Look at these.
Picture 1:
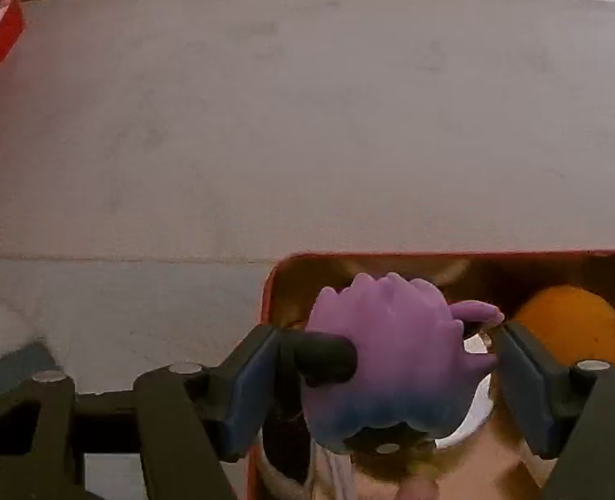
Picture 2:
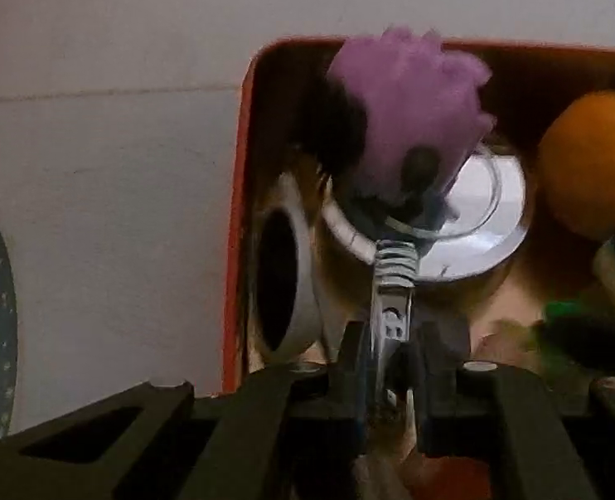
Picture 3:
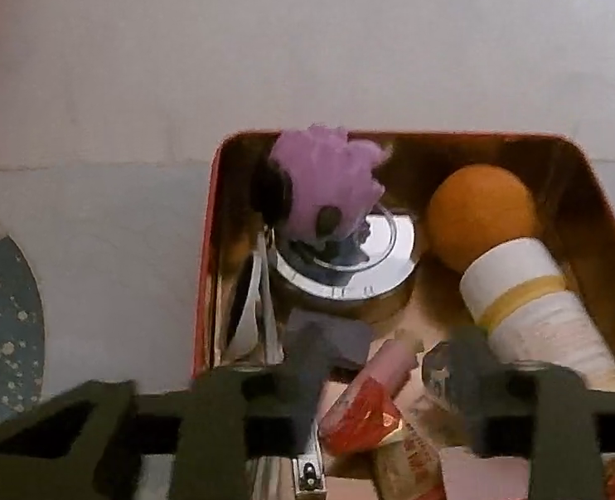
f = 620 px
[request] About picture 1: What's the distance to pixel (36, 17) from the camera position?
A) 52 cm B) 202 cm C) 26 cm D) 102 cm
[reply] A
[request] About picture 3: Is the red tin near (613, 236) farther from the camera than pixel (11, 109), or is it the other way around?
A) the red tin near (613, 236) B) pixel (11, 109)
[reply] B
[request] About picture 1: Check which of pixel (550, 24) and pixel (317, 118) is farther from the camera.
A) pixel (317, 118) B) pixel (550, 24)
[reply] B
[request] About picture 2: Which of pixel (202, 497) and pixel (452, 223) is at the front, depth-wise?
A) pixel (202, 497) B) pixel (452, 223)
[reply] A
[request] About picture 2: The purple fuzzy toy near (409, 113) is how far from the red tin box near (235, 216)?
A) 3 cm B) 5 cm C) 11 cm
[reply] B
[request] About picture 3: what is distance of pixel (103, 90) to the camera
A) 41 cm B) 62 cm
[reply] A
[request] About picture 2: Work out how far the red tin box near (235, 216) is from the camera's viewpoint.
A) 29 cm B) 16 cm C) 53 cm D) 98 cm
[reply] B
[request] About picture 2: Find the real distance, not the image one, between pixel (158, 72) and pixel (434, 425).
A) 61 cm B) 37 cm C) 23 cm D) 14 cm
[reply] C
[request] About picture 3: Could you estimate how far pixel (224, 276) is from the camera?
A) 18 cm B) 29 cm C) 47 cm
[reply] B
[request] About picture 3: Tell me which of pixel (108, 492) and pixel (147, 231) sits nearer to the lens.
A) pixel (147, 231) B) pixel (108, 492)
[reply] B
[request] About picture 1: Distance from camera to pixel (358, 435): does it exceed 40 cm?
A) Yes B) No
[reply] B
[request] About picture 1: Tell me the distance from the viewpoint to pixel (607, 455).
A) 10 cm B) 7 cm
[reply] B
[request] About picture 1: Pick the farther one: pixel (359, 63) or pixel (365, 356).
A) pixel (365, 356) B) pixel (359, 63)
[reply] B
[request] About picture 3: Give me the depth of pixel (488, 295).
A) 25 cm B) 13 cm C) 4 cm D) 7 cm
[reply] A
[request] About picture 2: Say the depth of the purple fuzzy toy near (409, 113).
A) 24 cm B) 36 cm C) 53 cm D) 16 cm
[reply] D
